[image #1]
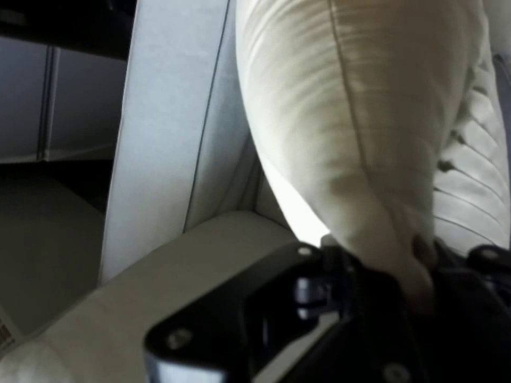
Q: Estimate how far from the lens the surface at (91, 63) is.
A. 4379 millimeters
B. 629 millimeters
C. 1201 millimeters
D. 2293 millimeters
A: C.
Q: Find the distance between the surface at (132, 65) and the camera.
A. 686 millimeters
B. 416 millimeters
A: A.
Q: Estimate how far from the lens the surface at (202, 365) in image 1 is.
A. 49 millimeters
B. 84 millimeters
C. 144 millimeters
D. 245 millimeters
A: B.
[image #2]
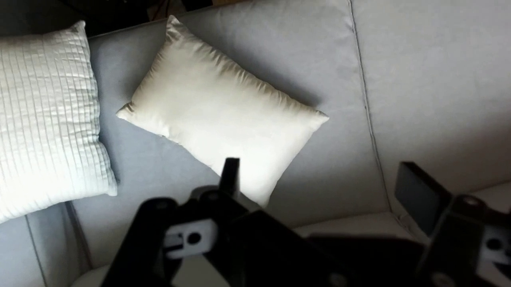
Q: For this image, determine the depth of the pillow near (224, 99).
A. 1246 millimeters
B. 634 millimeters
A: B.
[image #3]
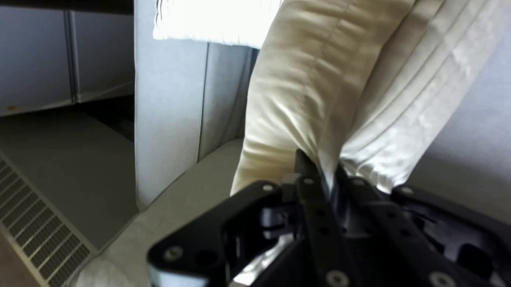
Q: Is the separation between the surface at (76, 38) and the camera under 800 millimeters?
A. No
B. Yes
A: A.
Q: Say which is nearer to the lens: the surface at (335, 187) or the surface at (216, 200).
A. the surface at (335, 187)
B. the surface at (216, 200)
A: A.
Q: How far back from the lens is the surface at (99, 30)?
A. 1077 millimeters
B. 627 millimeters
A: A.
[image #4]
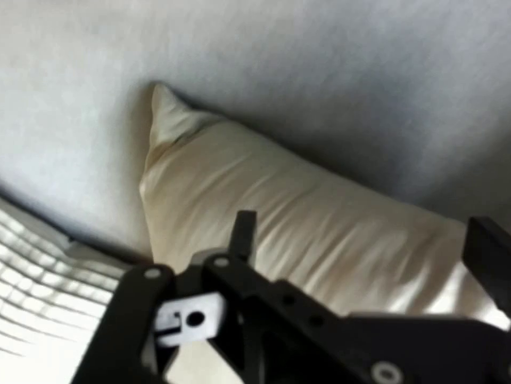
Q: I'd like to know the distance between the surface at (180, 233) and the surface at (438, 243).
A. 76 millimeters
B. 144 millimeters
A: B.
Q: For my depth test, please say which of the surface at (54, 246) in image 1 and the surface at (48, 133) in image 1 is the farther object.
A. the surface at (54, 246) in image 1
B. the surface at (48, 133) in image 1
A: B.
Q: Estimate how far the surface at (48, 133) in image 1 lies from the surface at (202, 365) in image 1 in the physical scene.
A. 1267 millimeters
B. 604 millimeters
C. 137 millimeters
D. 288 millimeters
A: A.
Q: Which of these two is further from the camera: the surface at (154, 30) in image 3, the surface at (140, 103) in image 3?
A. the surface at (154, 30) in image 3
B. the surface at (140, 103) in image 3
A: B.
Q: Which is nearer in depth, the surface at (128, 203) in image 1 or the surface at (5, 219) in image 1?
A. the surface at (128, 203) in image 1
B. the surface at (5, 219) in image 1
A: A.
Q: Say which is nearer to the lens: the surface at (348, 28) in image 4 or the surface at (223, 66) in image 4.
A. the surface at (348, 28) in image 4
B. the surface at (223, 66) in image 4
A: A.
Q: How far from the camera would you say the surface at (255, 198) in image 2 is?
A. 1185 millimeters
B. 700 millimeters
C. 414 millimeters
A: B.
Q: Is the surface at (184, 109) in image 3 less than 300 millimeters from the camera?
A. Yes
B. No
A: B.
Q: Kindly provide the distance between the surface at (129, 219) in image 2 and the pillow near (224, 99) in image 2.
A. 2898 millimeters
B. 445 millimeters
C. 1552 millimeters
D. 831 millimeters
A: B.
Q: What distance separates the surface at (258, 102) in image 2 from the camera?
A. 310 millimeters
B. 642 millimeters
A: B.
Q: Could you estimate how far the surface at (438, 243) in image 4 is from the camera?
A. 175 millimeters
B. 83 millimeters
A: A.
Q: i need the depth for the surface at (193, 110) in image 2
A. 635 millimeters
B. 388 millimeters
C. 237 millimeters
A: A.
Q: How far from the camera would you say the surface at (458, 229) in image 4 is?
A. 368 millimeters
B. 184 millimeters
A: B.
